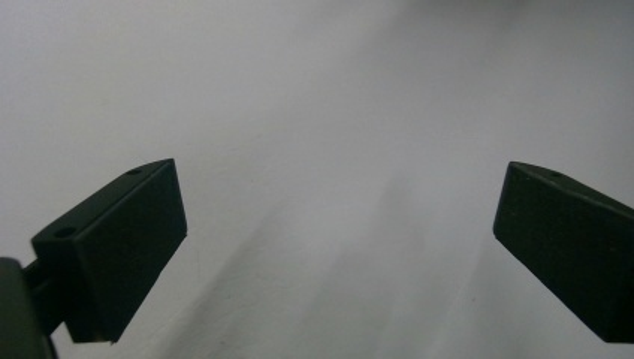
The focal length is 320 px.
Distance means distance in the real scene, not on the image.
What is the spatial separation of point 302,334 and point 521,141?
0.455 ft

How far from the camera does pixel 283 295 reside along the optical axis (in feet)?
0.386

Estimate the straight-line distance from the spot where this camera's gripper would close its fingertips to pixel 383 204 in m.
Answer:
0.033

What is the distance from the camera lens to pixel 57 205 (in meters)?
0.135

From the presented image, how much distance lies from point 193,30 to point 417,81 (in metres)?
0.141

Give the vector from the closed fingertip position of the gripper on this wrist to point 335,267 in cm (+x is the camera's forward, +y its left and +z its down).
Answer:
(1.2, 0.3, 2.7)

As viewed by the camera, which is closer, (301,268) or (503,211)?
(503,211)

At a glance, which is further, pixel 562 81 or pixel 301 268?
pixel 562 81

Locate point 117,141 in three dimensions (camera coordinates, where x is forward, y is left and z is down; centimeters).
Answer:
(15.4, 9.5, -1.8)

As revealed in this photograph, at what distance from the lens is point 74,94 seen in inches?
6.69

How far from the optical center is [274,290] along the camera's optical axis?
11.9 cm

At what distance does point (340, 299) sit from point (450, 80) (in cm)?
13.8

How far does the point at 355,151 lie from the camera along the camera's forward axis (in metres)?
0.154

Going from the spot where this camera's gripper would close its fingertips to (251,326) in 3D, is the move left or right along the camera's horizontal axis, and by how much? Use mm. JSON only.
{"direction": "left", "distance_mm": 33}

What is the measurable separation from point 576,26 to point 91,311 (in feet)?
0.977

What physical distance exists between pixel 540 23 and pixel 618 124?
0.091 m

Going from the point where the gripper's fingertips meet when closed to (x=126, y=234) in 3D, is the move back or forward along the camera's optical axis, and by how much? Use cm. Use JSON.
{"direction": "back", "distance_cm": 4.5}

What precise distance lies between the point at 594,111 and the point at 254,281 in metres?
0.197

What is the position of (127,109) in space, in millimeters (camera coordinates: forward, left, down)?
(165, 96, -35)

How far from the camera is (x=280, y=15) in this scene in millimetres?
214

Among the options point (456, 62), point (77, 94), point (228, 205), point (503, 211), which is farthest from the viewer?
point (456, 62)

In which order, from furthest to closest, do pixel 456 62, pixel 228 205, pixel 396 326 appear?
pixel 456 62 > pixel 228 205 > pixel 396 326

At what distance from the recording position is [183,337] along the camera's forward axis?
10.9 cm

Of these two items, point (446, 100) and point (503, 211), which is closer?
point (503, 211)

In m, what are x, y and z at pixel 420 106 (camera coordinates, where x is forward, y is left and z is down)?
(0.171, -0.056, -0.038)

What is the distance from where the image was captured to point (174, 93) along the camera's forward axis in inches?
6.78

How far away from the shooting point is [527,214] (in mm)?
79
